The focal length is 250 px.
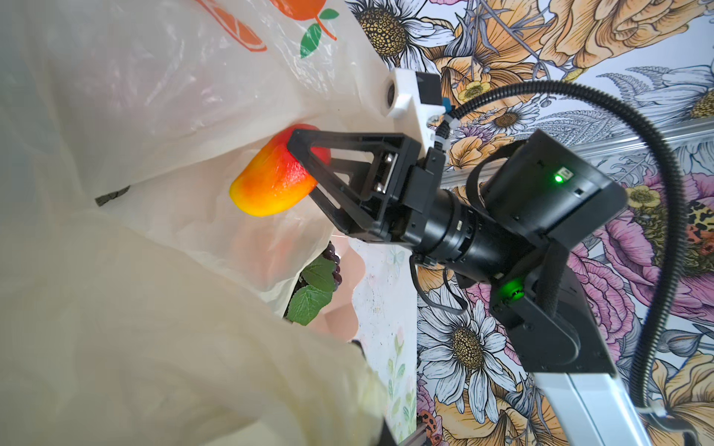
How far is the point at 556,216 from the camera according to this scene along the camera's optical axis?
175 mm

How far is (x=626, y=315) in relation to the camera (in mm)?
587

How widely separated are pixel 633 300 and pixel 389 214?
2.572ft

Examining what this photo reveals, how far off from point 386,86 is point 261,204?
0.143m

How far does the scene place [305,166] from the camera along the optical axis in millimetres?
174

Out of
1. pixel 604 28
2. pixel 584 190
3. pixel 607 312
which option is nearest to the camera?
pixel 584 190

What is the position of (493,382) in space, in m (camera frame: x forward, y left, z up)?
(0.690, -0.400, -0.432)

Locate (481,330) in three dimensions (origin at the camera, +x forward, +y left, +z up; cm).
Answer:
(74.2, -39.3, -32.1)

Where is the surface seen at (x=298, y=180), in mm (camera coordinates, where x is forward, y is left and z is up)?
(188, 38, 24)

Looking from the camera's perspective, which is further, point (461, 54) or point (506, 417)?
point (506, 417)

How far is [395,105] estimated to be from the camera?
21.3cm

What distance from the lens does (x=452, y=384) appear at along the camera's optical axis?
743mm

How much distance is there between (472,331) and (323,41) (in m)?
0.823

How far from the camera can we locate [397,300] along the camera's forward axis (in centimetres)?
69.0

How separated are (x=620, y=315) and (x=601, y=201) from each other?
68.4 centimetres

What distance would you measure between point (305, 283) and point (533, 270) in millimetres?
227

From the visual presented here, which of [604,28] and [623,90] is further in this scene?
[623,90]

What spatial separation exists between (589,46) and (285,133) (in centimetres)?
62.2

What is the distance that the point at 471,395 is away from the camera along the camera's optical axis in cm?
71.0

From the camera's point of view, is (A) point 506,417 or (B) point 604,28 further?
(A) point 506,417

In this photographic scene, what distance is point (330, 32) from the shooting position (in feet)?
0.614

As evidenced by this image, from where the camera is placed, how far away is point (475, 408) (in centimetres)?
69.6

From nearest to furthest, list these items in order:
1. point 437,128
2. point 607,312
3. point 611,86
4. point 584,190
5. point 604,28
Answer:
point 584,190 < point 437,128 < point 604,28 < point 611,86 < point 607,312
